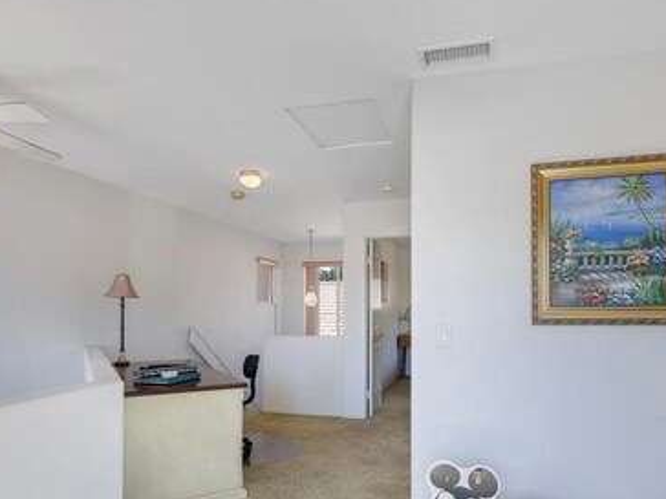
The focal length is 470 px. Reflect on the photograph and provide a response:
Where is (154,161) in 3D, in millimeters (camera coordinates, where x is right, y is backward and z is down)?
(-1451, -4073, -687)

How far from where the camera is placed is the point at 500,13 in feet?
6.66

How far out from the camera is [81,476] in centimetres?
192

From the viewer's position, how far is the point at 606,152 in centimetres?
225

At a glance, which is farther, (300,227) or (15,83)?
(300,227)

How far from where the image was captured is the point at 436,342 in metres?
2.37

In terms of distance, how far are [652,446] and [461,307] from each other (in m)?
1.09

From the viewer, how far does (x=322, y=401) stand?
5443 millimetres

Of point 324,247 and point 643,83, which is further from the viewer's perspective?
point 324,247

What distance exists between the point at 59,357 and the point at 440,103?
3.63 metres

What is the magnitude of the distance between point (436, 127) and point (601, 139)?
2.63 feet

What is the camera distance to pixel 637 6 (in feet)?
6.38

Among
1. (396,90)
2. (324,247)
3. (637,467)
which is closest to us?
(637,467)

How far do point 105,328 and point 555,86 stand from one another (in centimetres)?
422

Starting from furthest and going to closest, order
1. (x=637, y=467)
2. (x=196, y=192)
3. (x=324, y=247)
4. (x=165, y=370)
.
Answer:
(x=324, y=247) > (x=196, y=192) > (x=165, y=370) > (x=637, y=467)

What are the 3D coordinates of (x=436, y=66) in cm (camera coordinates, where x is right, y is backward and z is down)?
(53, -245, -90)

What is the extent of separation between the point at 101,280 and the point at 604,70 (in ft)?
14.1

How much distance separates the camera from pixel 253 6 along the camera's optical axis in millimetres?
2048

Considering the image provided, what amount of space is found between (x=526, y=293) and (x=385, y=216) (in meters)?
3.04

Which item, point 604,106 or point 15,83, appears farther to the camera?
point 15,83

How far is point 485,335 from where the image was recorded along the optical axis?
7.55 feet

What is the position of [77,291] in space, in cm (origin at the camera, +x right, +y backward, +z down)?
(-224, -427, 40)

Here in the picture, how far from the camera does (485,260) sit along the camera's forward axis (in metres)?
2.35
